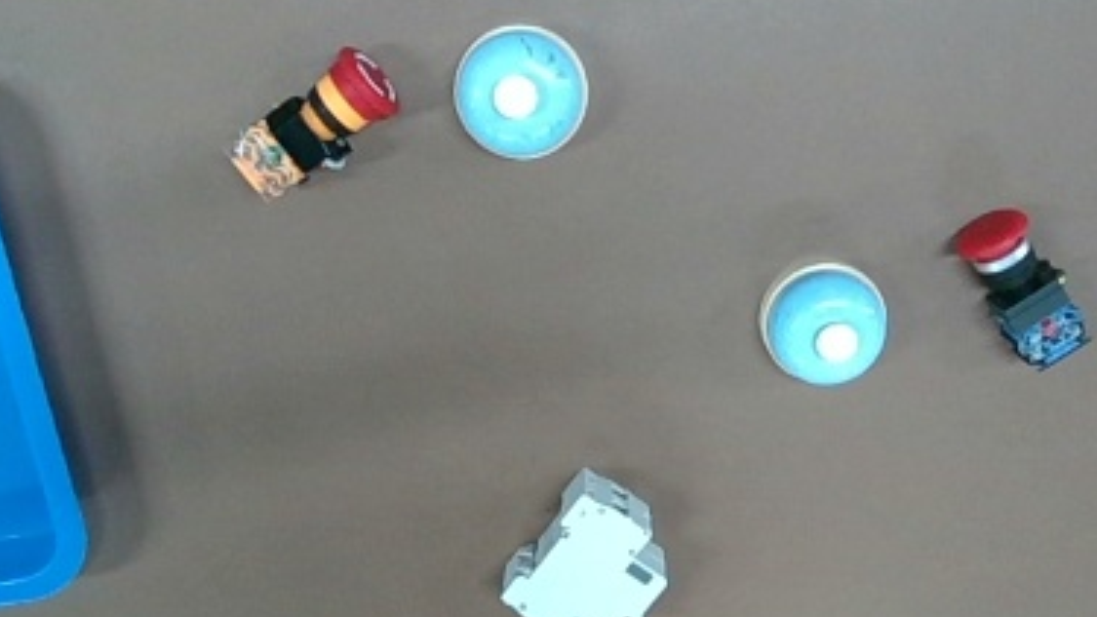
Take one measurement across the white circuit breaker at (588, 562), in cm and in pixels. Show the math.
Actual size ≈ 6.5 cm
Edges: (548, 533), (647, 606)
Apparent size = √((647 − 548)² + (606 − 533)²) = 123 px
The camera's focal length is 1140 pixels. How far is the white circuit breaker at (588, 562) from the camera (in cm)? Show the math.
Depth = focal length × actual size ÷ apparent size = 1140 × 6.5 ÷ 123 = 60.2 cm
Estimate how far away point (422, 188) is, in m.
0.560
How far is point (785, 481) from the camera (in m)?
0.609
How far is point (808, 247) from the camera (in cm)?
57.7
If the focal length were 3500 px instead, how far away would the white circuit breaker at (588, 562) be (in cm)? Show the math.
Depth = focal length × actual size ÷ apparent size = 3500 × 6.5 ÷ 123 = 185.0 cm
